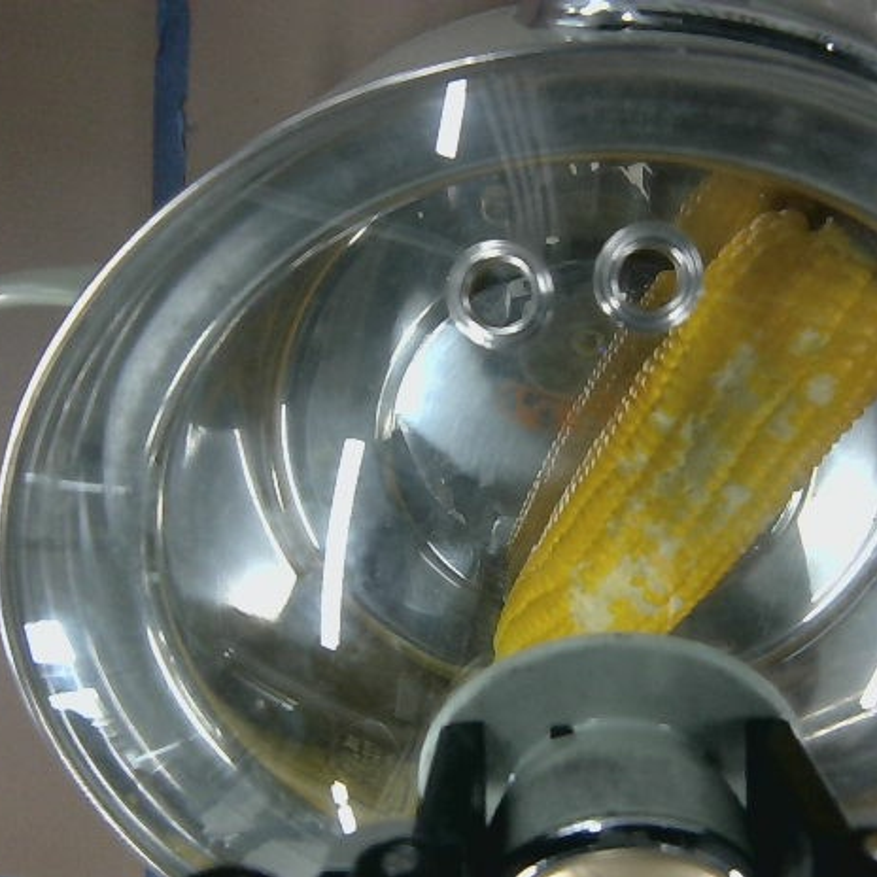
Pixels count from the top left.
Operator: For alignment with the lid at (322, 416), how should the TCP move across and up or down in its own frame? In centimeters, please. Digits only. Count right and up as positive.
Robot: (-8.2, 5.7)
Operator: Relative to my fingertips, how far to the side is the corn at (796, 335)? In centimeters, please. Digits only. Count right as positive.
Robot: 4.3
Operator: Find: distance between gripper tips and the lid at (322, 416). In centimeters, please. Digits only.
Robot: 15.2
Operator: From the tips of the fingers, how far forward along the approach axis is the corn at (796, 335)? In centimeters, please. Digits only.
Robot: 4.7
